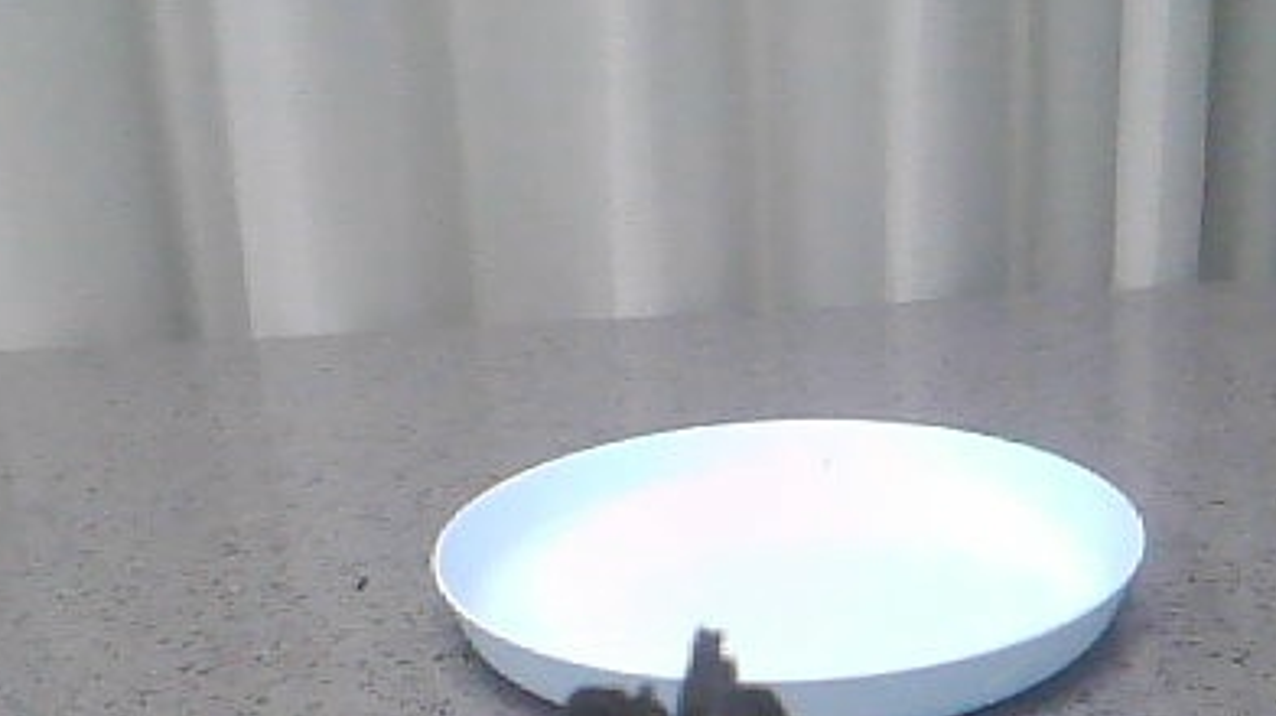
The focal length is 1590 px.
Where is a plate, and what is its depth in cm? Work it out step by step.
Pixel: (890, 574)
Opposite edges: (437, 579), (1131, 579)
Span in the image = 1131 - 437 = 694 px
Physical span ≈ 17.5 cm
Depth = focal length · physical span / span in the image = 1590 · 17.5 / 694 = 40.1 cm
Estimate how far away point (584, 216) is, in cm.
75.8
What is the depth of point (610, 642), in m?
0.408
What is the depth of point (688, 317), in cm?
75.0
